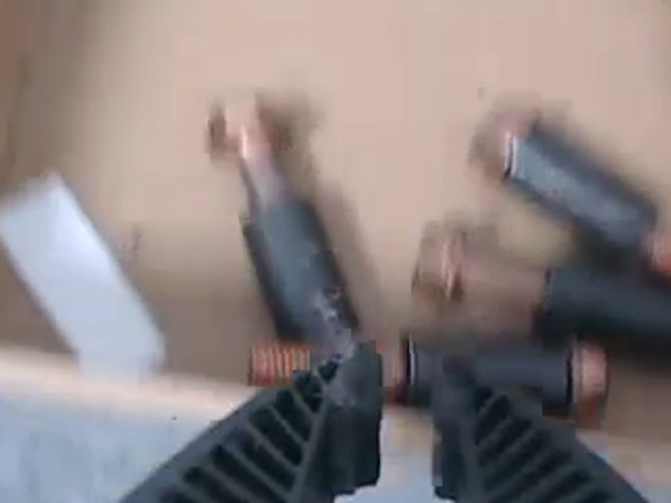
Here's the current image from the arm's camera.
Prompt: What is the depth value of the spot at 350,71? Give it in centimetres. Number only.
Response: 23.2

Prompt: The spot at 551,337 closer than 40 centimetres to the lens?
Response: yes

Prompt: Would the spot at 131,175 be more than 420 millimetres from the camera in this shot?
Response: no

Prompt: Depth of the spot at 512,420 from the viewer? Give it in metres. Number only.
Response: 0.115

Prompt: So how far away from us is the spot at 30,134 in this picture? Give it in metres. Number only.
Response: 0.233

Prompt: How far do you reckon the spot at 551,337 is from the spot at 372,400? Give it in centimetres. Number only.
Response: 9.3

